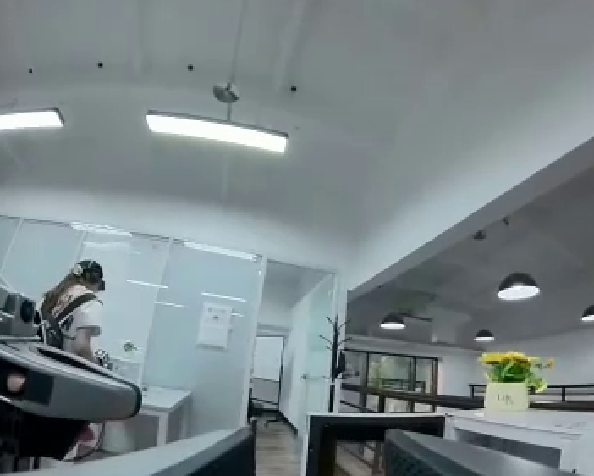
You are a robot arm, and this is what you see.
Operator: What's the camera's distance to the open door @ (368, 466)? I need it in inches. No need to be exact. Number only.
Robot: 16
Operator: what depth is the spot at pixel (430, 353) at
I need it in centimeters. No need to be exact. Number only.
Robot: 442
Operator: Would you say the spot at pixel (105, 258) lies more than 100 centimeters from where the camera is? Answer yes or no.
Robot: Yes
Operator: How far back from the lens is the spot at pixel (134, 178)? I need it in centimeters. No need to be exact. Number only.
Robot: 309
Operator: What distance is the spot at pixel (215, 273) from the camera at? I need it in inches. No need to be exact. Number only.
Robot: 109
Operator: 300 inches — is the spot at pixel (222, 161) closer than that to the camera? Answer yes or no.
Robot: Yes
